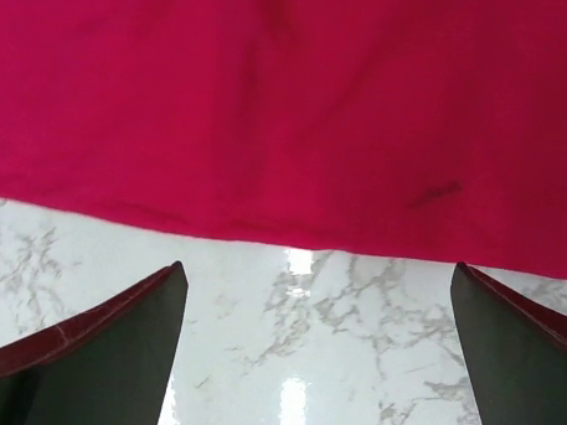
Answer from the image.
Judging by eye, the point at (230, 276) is 23.8 centimetres from the camera.
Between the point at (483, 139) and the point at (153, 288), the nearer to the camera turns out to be the point at (153, 288).
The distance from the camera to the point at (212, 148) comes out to 21.9 centimetres.
